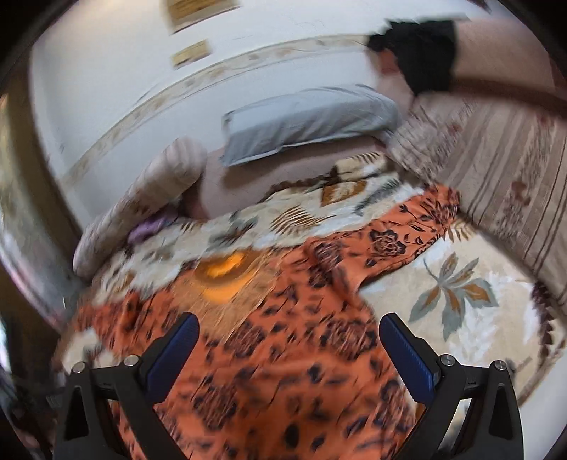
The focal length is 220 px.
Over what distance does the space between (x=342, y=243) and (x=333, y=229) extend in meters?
0.112

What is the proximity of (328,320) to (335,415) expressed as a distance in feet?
0.456

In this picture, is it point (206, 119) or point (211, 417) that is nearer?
point (211, 417)

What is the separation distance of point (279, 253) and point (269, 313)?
14.5 cm

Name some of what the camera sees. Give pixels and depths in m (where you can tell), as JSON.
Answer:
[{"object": "embroidered neckline", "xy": [220, 272], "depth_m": 0.455}, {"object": "wall plates", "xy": [190, 53]}, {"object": "grey pillow", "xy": [305, 124], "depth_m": 0.556}, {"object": "black cloth", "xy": [422, 53]}]

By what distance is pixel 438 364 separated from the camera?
0.061m

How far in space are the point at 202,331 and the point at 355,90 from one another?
2.747 feet

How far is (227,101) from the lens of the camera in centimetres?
75.7

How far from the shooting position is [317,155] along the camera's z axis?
0.643 m

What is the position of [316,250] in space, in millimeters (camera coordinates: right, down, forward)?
(50, 2, 371)

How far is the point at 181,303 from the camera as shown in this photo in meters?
0.416

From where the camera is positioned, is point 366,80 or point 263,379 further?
point 366,80

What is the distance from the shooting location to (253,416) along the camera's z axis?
0.201 m

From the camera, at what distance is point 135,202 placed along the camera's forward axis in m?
0.553

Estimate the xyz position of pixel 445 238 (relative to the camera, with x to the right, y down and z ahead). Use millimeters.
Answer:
(306, -22, 342)

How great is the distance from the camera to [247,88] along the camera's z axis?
0.735m

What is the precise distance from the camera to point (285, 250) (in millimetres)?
453

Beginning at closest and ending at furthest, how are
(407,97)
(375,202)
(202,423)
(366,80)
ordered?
(202,423), (375,202), (407,97), (366,80)
